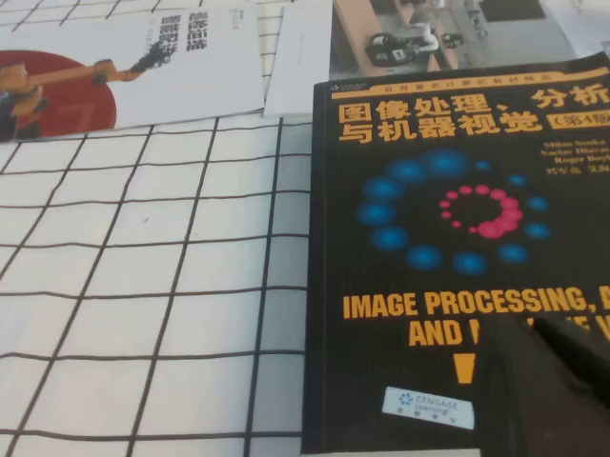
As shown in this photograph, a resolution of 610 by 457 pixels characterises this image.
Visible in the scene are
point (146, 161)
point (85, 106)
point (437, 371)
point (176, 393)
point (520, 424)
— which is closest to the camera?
point (520, 424)

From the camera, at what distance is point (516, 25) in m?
0.483

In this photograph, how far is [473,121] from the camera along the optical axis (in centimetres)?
33.1

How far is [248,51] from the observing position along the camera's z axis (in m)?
0.497

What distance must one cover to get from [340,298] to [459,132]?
0.445ft

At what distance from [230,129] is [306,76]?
0.085m

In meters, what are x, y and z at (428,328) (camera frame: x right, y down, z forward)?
(0.052, 0.037, 0.231)

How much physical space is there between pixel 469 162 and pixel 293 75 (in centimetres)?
20.3

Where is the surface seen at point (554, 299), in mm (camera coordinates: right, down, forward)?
(103, 26, 236)

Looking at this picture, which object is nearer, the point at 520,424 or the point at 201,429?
the point at 520,424

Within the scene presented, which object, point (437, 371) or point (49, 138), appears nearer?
point (437, 371)

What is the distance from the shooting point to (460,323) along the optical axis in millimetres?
232

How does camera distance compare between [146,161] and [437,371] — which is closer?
[437,371]

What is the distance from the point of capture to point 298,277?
0.991 feet

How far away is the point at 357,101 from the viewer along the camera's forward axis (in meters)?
0.361

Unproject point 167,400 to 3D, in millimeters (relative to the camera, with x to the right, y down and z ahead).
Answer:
(-59, 74, 259)

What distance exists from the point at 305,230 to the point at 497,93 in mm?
143

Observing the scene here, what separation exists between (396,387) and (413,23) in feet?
1.254

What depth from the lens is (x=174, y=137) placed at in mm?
414

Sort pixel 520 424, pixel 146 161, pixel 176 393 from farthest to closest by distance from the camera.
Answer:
1. pixel 146 161
2. pixel 176 393
3. pixel 520 424

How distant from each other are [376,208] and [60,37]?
0.421m

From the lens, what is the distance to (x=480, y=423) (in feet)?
0.346

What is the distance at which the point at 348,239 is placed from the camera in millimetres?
273
